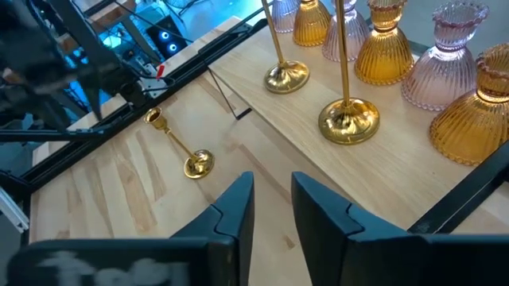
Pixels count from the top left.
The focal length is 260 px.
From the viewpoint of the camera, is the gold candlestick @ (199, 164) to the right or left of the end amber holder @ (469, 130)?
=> left
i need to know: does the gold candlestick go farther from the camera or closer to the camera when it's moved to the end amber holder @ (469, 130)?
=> closer
